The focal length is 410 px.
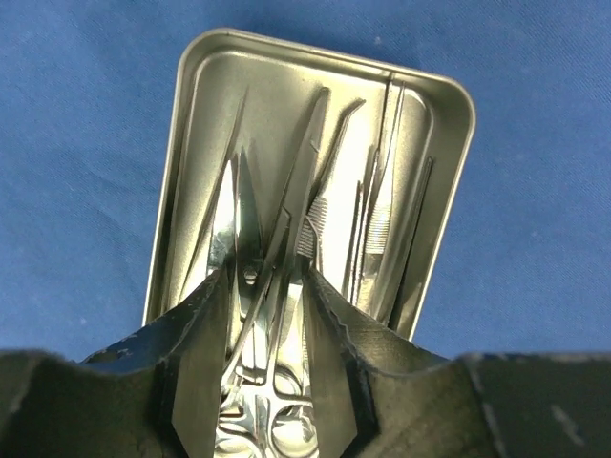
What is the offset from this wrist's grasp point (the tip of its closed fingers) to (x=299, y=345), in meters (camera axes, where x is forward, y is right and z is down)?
(0.011, 0.012, 0.028)

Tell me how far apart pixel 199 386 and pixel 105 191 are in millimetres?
96

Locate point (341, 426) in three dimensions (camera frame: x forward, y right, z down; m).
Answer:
(0.058, 0.005, 0.028)

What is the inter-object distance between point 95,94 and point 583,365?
14.5 centimetres

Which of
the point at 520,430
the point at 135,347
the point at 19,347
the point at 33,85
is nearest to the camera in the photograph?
the point at 520,430

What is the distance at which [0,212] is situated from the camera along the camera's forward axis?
13.7cm

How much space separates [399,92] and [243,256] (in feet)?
0.255

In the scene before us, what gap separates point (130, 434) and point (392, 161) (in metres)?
0.121

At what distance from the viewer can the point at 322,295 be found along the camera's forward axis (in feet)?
0.374

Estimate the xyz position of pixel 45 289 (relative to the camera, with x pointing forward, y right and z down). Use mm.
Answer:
(146, -98, 23)

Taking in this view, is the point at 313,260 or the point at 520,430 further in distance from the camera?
the point at 313,260

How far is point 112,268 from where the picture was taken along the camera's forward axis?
0.485ft

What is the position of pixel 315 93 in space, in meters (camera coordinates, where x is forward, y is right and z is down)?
(0.137, 0.003, -0.045)

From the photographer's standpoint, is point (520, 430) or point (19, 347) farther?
point (19, 347)

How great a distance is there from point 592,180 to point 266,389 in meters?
0.146

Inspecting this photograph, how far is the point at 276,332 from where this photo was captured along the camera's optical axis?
0.157m

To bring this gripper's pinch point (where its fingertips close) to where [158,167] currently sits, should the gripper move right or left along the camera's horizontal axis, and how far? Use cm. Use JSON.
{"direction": "left", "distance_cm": 3.6}

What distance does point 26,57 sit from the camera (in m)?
0.126

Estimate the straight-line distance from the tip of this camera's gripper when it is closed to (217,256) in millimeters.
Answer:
19

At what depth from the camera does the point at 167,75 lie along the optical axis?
0.436 feet

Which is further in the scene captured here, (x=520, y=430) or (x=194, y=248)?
(x=194, y=248)

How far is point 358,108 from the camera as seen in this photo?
14.0 cm

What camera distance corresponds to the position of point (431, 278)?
0.163 meters

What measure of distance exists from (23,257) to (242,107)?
97mm

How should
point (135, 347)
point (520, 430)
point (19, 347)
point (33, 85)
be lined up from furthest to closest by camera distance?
point (19, 347), point (33, 85), point (135, 347), point (520, 430)

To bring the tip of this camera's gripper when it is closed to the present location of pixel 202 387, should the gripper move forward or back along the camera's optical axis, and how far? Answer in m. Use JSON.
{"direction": "back", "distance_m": 0.074}

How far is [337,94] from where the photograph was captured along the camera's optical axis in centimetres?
13.8
